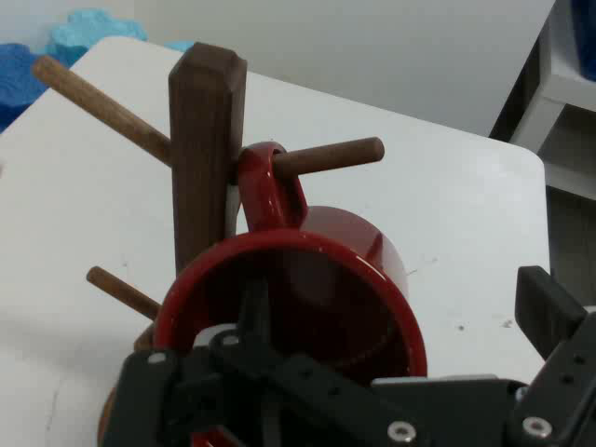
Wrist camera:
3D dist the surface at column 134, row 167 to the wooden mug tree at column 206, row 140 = 0.406 m
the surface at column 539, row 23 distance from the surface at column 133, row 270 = 0.772 m
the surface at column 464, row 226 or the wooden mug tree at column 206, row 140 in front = the wooden mug tree at column 206, row 140
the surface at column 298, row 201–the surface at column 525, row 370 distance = 0.353 m
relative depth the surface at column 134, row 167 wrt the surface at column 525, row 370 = 0.088 m
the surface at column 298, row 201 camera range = 0.217 m
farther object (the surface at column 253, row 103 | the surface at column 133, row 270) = the surface at column 253, row 103
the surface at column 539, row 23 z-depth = 0.916 m
